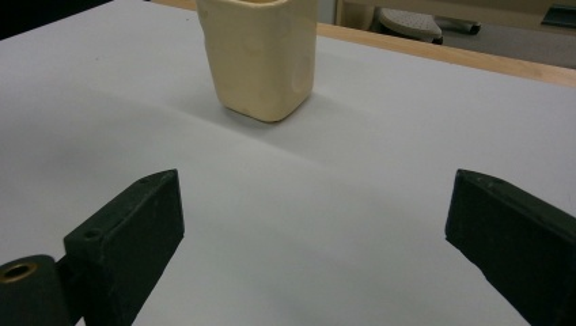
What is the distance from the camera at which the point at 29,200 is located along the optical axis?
0.744 feet

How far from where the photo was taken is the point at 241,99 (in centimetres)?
27.3

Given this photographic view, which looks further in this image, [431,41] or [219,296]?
[431,41]

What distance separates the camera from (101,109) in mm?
310

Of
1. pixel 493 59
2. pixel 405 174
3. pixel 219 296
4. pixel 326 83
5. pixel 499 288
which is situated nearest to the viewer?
pixel 499 288

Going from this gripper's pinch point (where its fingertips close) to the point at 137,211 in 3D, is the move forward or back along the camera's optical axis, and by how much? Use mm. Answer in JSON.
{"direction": "back", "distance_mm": 44}

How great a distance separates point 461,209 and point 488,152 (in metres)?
0.198

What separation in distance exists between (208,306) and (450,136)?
0.781 ft

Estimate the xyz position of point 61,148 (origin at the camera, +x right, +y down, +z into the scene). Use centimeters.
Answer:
(-20.6, -1.3, 26.8)

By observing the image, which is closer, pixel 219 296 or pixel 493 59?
pixel 219 296

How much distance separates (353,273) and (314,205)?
55mm

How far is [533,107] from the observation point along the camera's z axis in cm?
28.9

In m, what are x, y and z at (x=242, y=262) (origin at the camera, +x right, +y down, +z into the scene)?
(-0.028, 0.063, 0.185)

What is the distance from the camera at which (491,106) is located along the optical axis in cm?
29.3

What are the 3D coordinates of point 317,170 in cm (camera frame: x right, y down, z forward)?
(2.4, 0.6, 23.9)

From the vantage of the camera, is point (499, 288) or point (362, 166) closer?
point (499, 288)

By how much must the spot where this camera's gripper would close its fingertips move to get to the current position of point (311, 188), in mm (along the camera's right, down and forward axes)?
(10, 13, 114)

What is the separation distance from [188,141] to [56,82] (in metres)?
0.221

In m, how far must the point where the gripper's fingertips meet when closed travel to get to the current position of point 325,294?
0.091

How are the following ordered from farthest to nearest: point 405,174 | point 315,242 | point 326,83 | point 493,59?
point 493,59
point 326,83
point 405,174
point 315,242

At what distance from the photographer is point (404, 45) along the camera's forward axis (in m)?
0.438

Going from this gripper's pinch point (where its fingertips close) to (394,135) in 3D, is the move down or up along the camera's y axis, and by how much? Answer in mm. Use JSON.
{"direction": "up", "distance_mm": 31}

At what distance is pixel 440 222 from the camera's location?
0.202 m

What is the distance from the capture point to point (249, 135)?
27.3 cm

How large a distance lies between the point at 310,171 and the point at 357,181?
3.8cm

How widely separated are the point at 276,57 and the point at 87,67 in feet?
0.968

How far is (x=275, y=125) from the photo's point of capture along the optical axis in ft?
0.923
